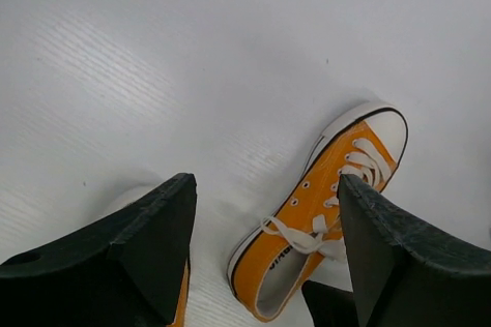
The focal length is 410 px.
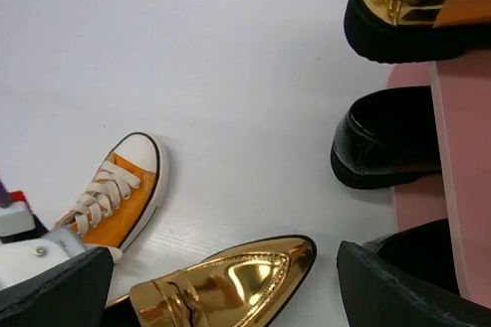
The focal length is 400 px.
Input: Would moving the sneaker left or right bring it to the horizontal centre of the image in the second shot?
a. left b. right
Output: b
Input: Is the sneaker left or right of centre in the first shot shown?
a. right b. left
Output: a
